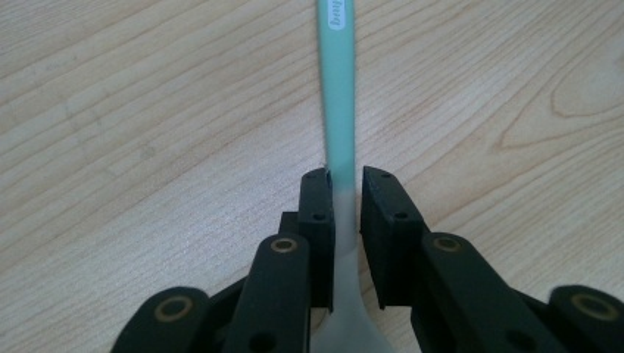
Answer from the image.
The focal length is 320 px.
**Question:** Give a pixel on the teal utensil, and its distance along the optical axis in mm.
**Answer:** (339, 96), 115 mm

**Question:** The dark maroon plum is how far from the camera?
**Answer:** not visible

**Question:** Which is closer: pixel (356, 165), pixel (140, 22)?
**Answer:** pixel (356, 165)

